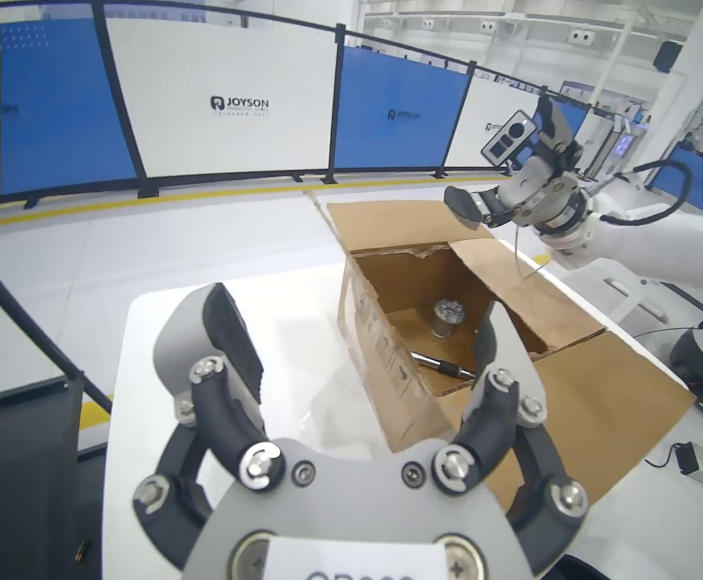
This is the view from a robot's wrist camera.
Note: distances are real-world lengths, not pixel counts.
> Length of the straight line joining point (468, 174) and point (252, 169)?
~2.78 m
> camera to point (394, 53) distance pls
~2.27 m
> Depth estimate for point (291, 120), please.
~2.09 m
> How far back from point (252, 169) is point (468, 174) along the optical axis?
~1.31 m
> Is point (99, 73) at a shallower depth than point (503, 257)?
no
